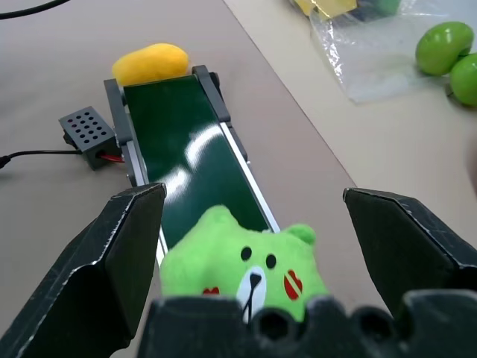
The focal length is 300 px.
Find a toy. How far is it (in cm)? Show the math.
Position in the image: (159, 61)
Edge pixels: (113, 70), (187, 56)
Span in the image = sqrt((187 - 113)^2 + (70 - 56)^2) = 75 px
True span ≈ 9.6 cm
Depth = focal length * true span / span in the image = 300 * 9.6 / 75 = 38.4 cm
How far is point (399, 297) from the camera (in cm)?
7.4
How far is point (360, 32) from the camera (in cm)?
50.6
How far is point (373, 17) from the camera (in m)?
0.531
